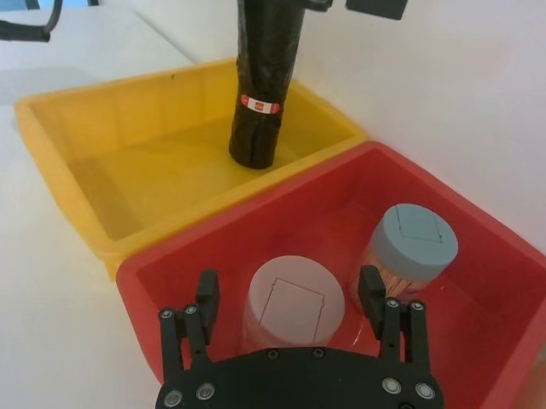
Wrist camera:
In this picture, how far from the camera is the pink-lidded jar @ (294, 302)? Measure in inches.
6.3 in
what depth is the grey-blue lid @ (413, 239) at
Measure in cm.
19.7 cm
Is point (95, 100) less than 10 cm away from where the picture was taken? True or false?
false
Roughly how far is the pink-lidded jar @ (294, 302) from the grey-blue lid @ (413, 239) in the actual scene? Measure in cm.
8.5 cm
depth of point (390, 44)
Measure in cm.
26.3 cm
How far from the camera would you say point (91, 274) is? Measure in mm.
241 mm
